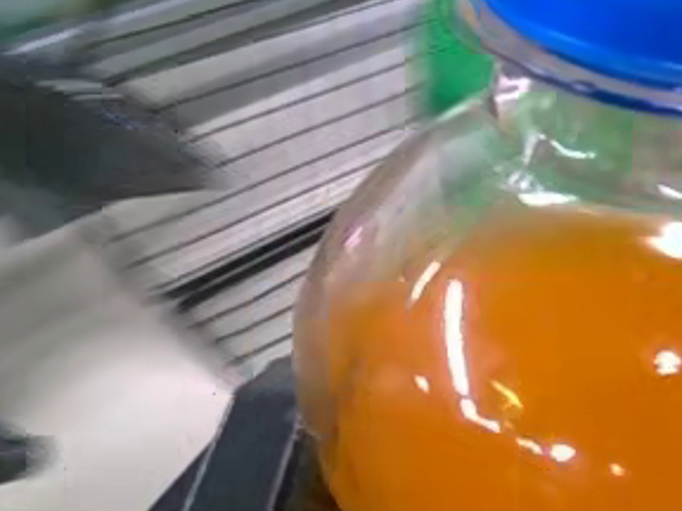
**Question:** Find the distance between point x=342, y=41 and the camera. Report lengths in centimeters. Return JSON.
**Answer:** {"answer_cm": 51.0}

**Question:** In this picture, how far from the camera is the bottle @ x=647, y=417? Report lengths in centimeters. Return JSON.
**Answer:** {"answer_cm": 5.9}

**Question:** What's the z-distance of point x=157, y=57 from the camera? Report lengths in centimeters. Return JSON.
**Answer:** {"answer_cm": 44.3}

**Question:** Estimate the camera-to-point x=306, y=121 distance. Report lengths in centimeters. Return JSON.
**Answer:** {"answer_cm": 47.0}

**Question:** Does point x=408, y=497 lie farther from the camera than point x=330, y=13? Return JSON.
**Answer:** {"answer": false}

